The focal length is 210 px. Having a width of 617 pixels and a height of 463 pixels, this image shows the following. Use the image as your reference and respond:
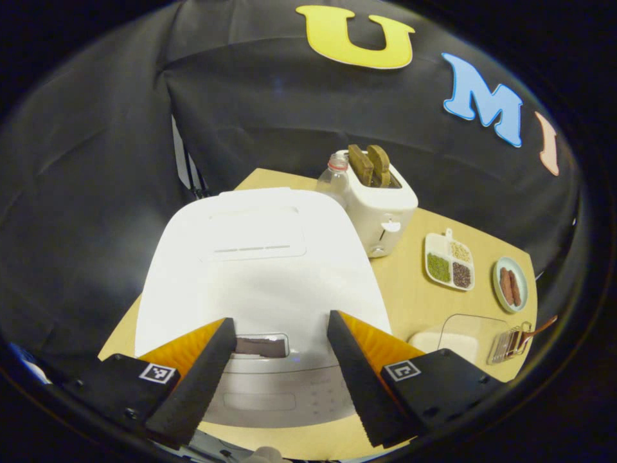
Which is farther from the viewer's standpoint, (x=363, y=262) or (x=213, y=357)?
(x=363, y=262)

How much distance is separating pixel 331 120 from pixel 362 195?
374mm

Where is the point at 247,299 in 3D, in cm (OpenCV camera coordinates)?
(-5.7, 7.4, 17.9)

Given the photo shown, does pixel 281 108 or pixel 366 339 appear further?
pixel 281 108

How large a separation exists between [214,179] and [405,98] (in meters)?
0.839

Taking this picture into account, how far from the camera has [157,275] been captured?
0.174 meters

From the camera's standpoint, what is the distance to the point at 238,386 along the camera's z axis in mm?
113

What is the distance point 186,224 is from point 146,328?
0.157 metres

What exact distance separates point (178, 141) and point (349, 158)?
0.719 m

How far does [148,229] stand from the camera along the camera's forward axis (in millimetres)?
639

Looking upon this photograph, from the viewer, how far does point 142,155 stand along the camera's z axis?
502 millimetres

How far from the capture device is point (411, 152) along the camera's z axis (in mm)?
572

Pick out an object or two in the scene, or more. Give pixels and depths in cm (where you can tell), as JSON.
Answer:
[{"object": "clear bottle", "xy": [332, 180]}, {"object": "rice cooker", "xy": [260, 270], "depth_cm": 20.2}, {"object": "white toaster", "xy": [382, 206], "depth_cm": 34.2}, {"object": "small dark rectangular button", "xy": [260, 347]}, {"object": "round plate", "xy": [510, 283]}, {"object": "light wooden table", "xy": [414, 302], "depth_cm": 37.3}]

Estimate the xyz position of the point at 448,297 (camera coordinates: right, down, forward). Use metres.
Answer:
(0.339, 0.170, 0.377)

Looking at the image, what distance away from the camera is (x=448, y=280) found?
1.316 feet

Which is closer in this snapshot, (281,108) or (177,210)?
(281,108)

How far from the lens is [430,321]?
0.335 meters

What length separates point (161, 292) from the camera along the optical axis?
16.4 cm
